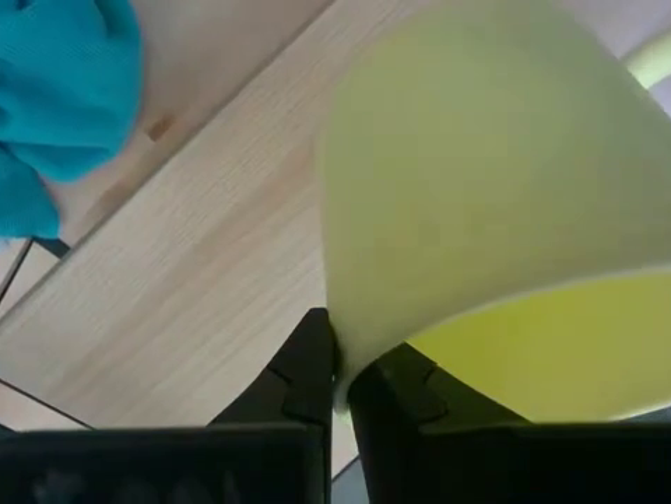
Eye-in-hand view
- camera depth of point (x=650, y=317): 0.122 m.
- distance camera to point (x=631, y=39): 0.237 m.
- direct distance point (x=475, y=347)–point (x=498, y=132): 0.078 m.
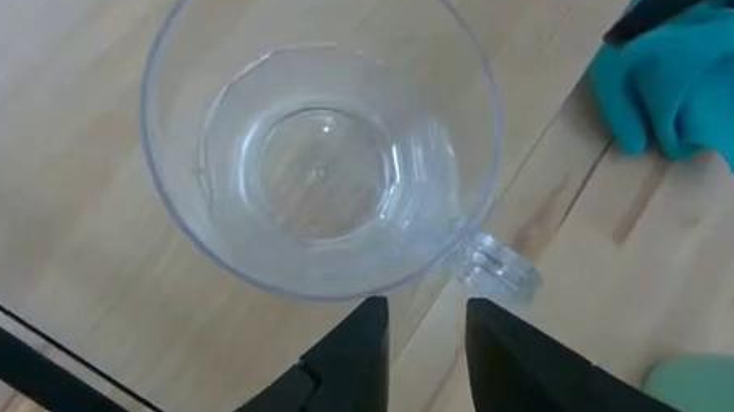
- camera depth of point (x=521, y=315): 0.338 m.
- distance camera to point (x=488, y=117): 0.197 m.
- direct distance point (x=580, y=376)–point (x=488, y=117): 0.140 m.
